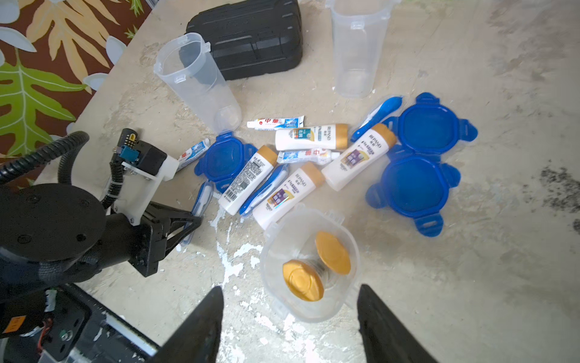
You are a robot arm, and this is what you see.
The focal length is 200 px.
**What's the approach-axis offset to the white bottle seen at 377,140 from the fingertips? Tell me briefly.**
Something like 9.4 inches.

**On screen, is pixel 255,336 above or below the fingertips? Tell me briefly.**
Pixel 255,336 appears below the fingertips in the image.

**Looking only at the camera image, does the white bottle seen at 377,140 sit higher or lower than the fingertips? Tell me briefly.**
In the camera image, the white bottle seen at 377,140 appears higher than the fingertips.

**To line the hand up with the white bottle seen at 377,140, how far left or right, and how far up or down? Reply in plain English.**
5.2 inches to the right and 0.1 inches up in the end effector's frame.

